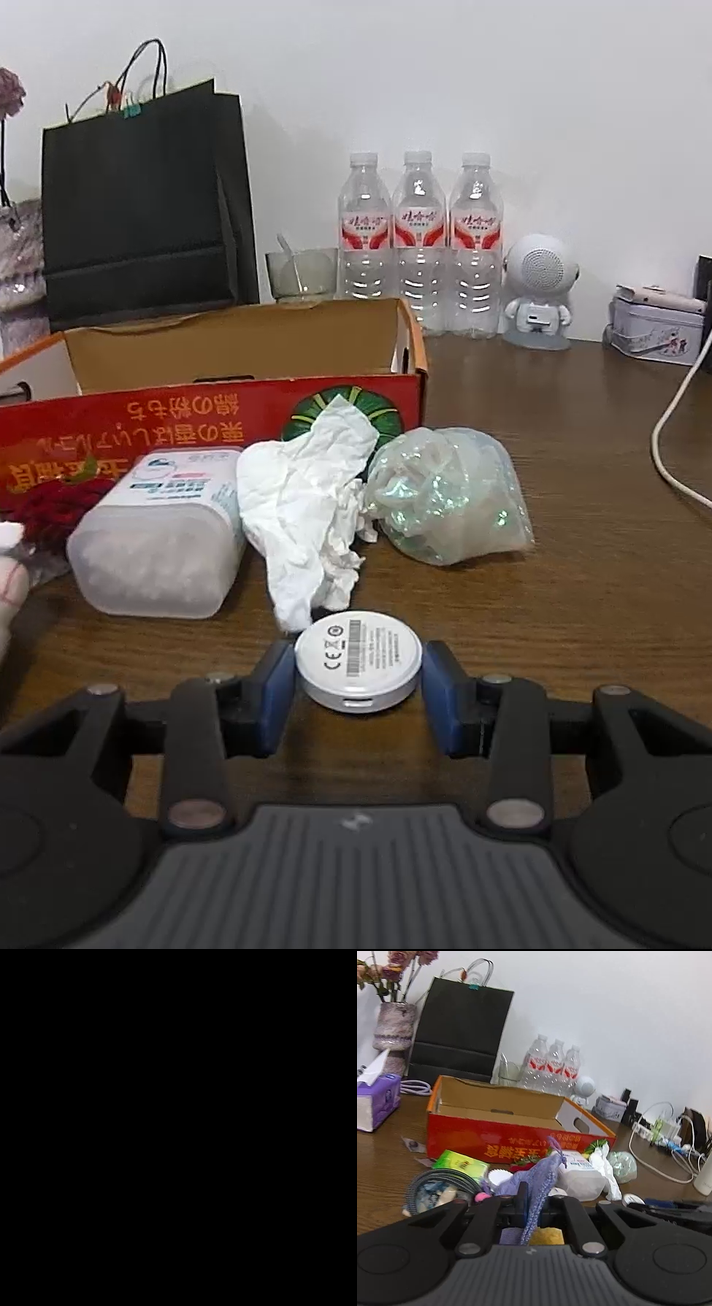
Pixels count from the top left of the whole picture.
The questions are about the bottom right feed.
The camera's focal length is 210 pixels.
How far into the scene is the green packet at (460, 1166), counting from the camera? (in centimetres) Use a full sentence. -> From where the picture was taken, the green packet at (460, 1166) is about 25.4 centimetres away.
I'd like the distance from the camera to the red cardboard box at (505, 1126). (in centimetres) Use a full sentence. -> The distance from the camera to the red cardboard box at (505, 1126) is 28.6 centimetres.
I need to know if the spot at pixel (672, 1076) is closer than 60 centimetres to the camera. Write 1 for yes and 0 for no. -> 0
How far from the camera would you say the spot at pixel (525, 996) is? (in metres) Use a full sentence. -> The depth of the spot at pixel (525, 996) is 0.619 metres.
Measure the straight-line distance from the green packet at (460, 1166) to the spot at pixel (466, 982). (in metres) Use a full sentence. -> A straight line from the green packet at (460, 1166) to the spot at pixel (466, 982) would be 0.582 metres long.
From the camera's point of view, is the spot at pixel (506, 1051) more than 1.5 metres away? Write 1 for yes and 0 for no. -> 0
